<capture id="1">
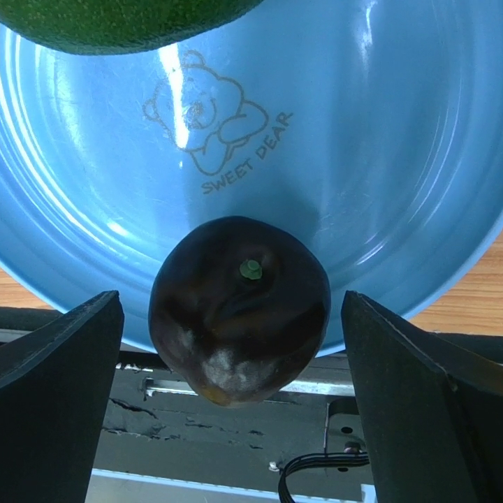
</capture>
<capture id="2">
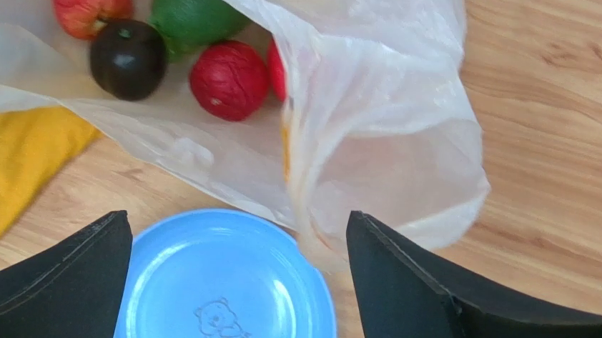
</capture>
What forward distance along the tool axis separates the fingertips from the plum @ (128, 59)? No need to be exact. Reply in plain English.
The forward offset of the plum @ (128, 59) from the gripper's fingertips along the tool axis is 215 millimeters.

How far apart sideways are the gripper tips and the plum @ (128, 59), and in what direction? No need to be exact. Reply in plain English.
Taken left-right from the claw, the plum @ (128, 59) is located 87 millimeters left.

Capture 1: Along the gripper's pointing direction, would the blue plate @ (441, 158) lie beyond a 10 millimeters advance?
yes

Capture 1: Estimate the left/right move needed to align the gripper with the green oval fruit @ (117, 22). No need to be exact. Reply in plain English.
To be in line with the green oval fruit @ (117, 22), the fingertips should slide 23 millimeters left.

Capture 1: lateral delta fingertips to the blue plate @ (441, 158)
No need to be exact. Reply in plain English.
Measured sideways from the fingers, the position of the blue plate @ (441, 158) is 68 millimeters right.

